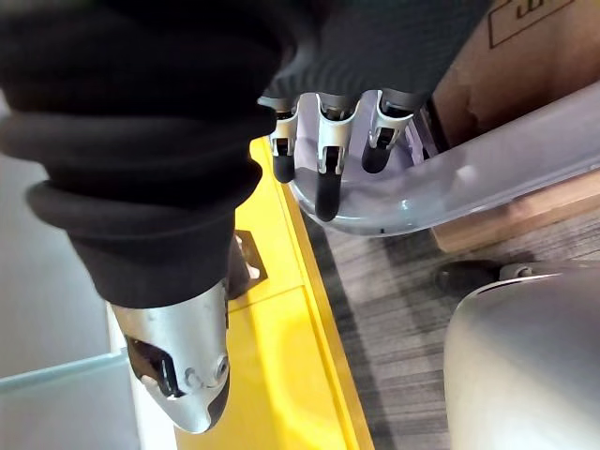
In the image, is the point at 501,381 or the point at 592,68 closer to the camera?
the point at 501,381

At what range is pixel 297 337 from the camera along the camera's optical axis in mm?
482

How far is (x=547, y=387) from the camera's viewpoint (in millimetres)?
77

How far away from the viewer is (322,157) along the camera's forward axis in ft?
0.458

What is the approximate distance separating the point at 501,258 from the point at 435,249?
4.30 inches

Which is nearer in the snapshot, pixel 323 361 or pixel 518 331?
pixel 518 331

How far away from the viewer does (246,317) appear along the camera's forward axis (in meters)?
0.534

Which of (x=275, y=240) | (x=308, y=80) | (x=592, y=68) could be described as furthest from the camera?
(x=275, y=240)

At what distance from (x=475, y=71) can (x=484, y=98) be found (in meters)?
0.017

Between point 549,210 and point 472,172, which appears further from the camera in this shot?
point 549,210

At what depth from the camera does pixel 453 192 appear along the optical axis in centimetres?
12.6

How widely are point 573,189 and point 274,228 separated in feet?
1.412

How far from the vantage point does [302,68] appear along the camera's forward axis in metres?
0.065

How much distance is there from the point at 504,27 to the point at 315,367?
1.534 ft

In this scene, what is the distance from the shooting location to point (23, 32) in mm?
33

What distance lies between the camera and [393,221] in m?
0.139

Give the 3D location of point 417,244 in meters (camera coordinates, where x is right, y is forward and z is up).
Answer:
(0.263, 0.601, -0.019)

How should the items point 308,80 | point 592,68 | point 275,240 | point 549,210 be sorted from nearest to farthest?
1. point 308,80
2. point 592,68
3. point 549,210
4. point 275,240

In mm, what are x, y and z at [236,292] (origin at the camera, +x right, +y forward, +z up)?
(-103, 520, -104)

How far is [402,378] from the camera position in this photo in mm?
590

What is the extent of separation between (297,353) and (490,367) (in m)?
0.425

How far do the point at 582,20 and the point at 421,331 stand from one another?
1.897 ft

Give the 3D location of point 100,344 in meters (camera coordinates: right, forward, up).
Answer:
(-0.541, 0.803, -0.308)
